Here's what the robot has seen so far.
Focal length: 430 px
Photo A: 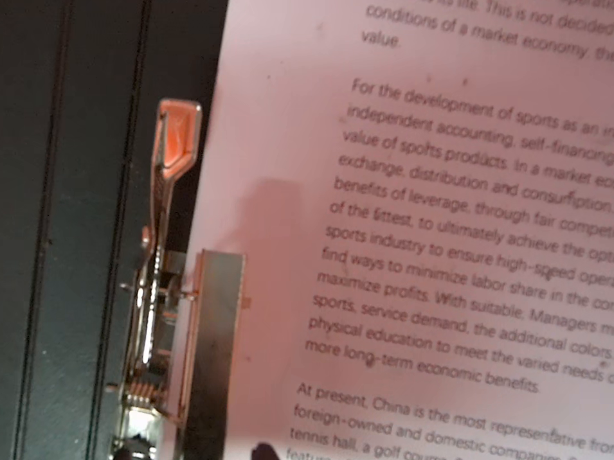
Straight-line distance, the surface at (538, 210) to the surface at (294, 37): 7.3 cm.
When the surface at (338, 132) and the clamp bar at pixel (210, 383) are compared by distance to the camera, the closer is the clamp bar at pixel (210, 383).
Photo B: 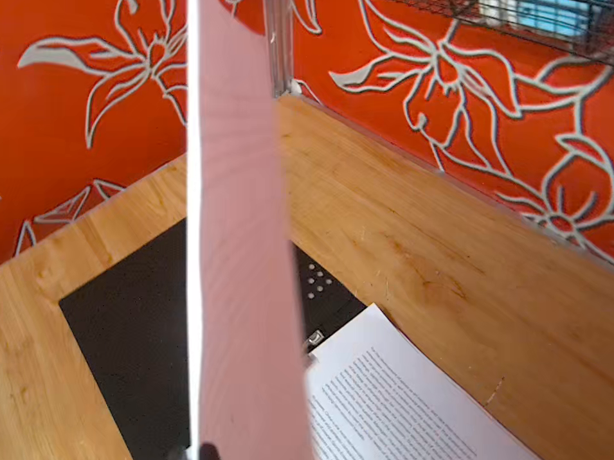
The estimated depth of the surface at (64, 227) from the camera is 63.1 cm.
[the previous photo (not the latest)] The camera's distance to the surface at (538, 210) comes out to 12.6 cm.
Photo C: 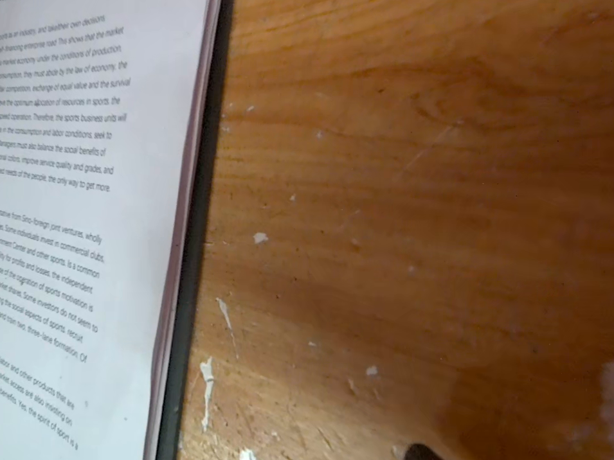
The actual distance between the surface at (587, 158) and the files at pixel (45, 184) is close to 18.1 cm.
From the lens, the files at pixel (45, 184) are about 16.9 cm away.
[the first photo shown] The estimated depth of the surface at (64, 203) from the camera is 10.1 cm.
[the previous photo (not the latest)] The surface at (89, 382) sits 47.4 cm from the camera.
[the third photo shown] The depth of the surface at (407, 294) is 12.1 cm.
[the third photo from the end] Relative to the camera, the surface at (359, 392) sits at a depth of 12.0 cm.
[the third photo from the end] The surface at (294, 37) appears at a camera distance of 11.0 cm.
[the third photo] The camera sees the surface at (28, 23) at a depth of 17.9 cm.
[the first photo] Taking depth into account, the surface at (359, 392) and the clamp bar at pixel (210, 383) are 4.7 cm apart.
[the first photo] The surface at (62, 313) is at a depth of 10.3 cm.
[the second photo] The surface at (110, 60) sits 60.9 cm from the camera.
